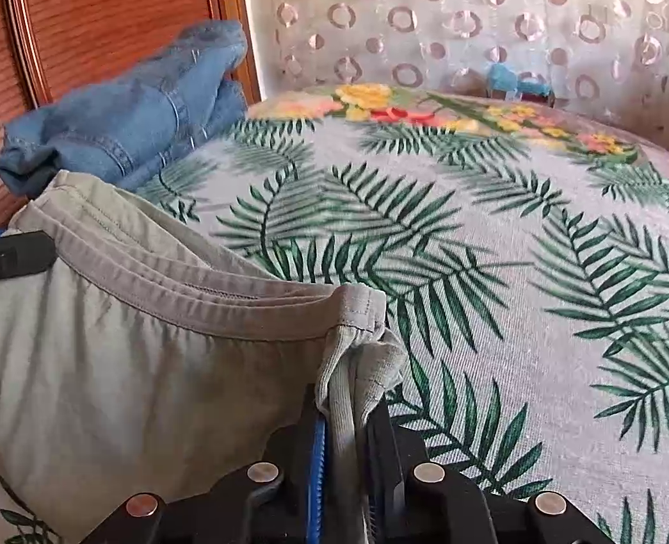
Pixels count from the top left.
Guess how far the surface at (280, 456) is from the lens. Use inches. Tell me briefly.

The z-distance from the camera to the surface at (280, 456) is 3.3 inches.

depth of the palm-leaf bedspread @ (571, 308)
Use inches. Tell me briefly.

Relative to the camera, the palm-leaf bedspread @ (571, 308) sits at a depth of 6.9 inches.

What's the range from the camera to the surface at (80, 143) in inches? Tell me briefly.

Measured from the camera, the surface at (80, 143) is 10.5 inches away.

